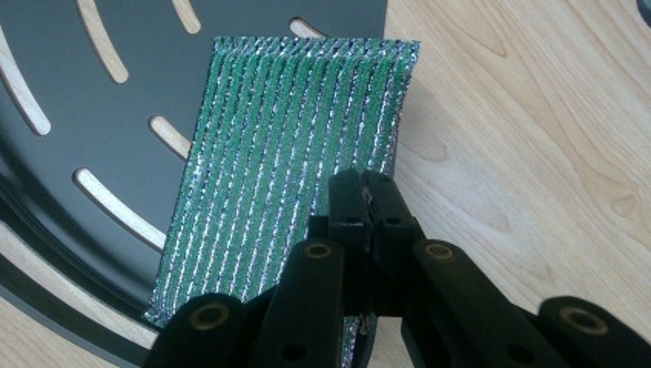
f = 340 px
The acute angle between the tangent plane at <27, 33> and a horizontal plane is 0°.
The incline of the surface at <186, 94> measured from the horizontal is 0°.
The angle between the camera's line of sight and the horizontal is 83°.
